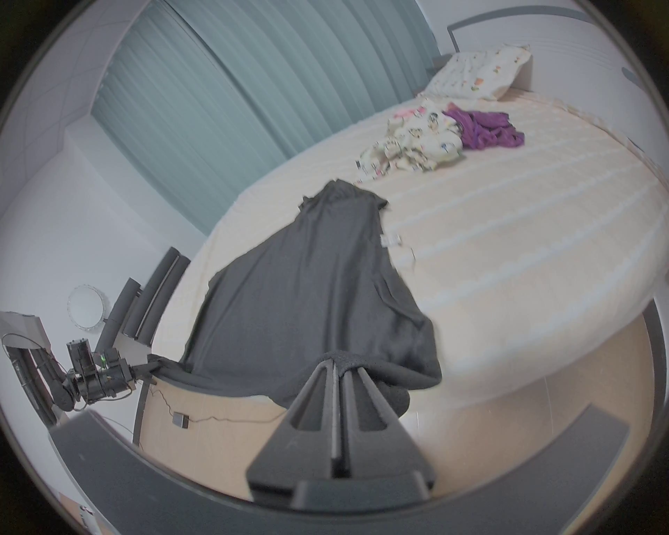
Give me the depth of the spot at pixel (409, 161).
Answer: Looks like 14.5 inches.
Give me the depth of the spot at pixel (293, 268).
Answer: Looks like 14.2 inches.
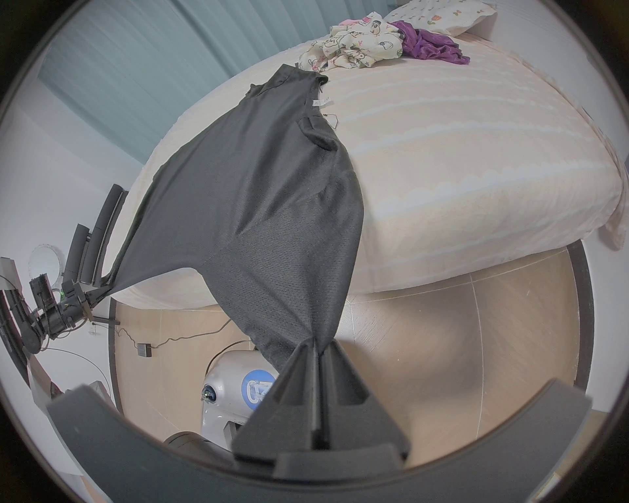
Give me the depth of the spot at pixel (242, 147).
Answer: Looks like 9.3 inches.
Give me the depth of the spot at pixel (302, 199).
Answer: Looks like 6.2 inches.
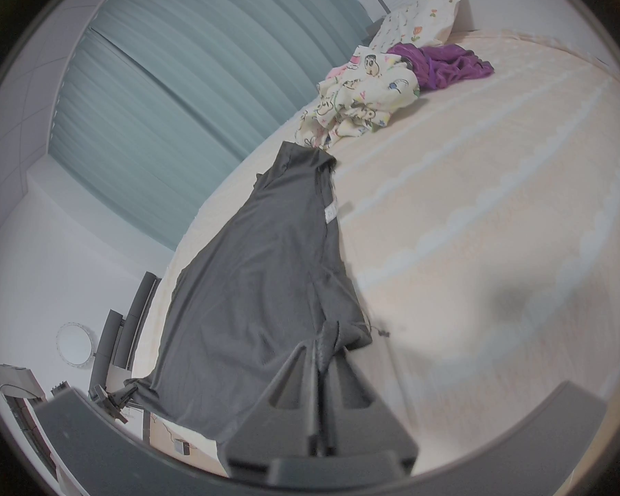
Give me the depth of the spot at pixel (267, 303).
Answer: Looks like 7.0 inches.
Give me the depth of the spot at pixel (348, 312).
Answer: Looks like 4.5 inches.
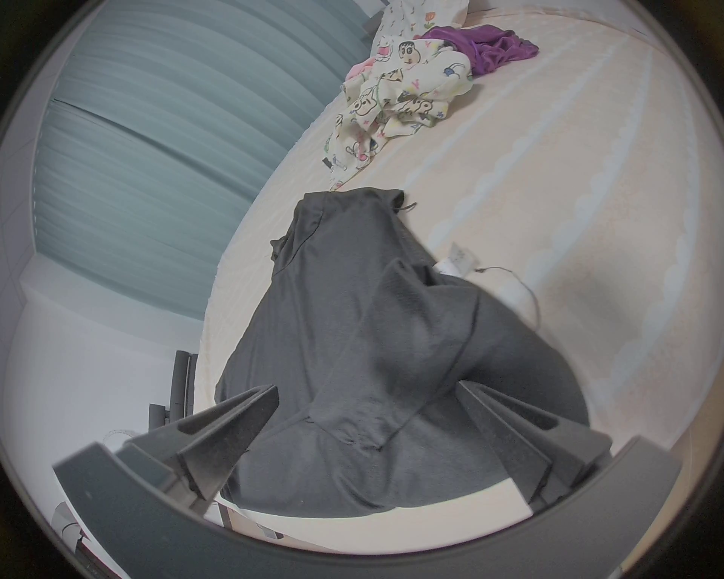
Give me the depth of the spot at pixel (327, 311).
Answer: Looks like 8.1 inches.
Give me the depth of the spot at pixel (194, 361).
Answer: Looks like 66.7 inches.
